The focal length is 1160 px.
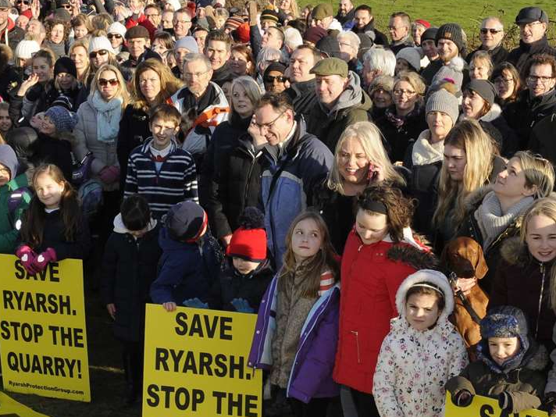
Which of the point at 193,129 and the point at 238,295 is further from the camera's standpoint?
the point at 193,129

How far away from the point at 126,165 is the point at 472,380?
17.2ft

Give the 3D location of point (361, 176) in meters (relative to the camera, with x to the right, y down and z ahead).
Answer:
(0.51, -0.20, 7.12)

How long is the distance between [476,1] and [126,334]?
98.6 ft

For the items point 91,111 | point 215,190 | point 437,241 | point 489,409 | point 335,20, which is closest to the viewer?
point 489,409

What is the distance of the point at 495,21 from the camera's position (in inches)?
462

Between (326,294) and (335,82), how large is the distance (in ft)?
8.11

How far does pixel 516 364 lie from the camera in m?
5.81

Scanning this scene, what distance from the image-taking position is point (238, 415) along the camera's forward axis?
24.6 ft

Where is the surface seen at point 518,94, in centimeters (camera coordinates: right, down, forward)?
(201, -95, 975)

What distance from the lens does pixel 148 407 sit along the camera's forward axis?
25.4ft

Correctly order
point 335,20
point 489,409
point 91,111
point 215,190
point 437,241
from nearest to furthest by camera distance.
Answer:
point 489,409
point 437,241
point 215,190
point 91,111
point 335,20

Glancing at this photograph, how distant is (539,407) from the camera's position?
5656 millimetres

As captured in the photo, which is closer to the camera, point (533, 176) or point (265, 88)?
point (533, 176)

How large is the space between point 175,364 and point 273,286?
96 cm

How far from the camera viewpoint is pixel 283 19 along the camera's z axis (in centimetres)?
1866

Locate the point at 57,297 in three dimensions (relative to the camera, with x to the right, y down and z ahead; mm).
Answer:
(-1687, 686, 8943)

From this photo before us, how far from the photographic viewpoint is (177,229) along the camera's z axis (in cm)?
794

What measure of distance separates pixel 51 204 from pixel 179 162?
1012 mm

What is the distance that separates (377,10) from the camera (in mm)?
35978

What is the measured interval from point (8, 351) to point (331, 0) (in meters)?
31.3

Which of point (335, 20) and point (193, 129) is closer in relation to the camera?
point (193, 129)

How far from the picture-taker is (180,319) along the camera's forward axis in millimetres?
7585
